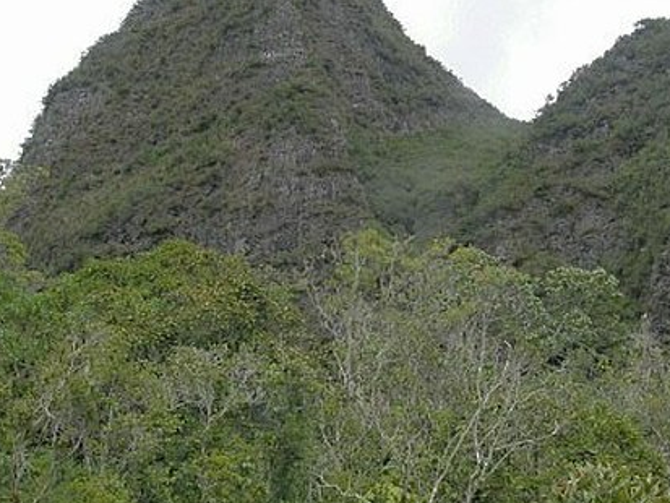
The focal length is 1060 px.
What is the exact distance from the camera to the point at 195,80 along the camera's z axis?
63009 mm

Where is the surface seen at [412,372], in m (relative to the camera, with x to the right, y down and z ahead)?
(1.40, 2.16, 18.89)

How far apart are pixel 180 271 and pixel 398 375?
11.7 metres

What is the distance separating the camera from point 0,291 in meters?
17.0

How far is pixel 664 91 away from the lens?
54.3m

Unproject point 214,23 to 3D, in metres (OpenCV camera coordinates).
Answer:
(-7.49, -14.26, 66.51)

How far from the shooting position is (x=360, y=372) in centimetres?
1900

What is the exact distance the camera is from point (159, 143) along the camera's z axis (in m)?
59.0

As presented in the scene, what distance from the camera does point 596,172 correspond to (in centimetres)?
5263

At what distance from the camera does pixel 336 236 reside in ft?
147

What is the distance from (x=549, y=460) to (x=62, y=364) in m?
7.71

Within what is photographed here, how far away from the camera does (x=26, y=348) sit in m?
17.0

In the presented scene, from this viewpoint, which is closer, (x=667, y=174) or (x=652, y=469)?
(x=652, y=469)

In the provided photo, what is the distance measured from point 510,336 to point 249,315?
248 inches

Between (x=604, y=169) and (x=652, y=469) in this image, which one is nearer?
(x=652, y=469)

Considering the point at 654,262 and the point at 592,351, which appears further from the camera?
the point at 654,262

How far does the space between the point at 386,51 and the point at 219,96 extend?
15.4 meters

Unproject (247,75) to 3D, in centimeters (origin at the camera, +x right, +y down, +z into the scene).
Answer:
(-497, -1003, 6048)

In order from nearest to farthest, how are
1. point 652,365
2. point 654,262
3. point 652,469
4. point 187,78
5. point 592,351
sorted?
point 652,469 → point 652,365 → point 592,351 → point 654,262 → point 187,78

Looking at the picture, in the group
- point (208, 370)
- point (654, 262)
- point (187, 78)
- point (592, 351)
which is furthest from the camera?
point (187, 78)

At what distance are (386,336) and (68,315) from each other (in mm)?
6311

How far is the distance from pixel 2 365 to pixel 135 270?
12976 millimetres

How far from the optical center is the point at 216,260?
30.2 metres
